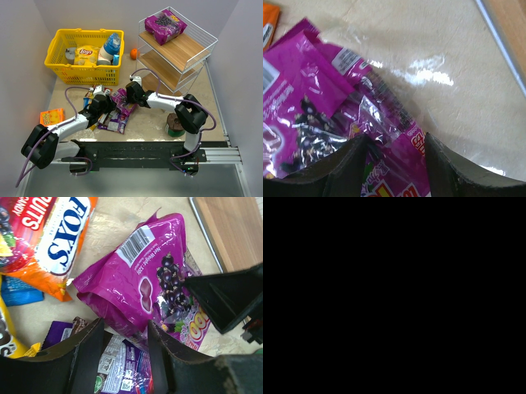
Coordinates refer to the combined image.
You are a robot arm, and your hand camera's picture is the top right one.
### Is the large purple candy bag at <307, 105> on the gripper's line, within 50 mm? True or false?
False.

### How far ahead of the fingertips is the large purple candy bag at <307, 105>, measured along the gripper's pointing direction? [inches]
0.4 in.

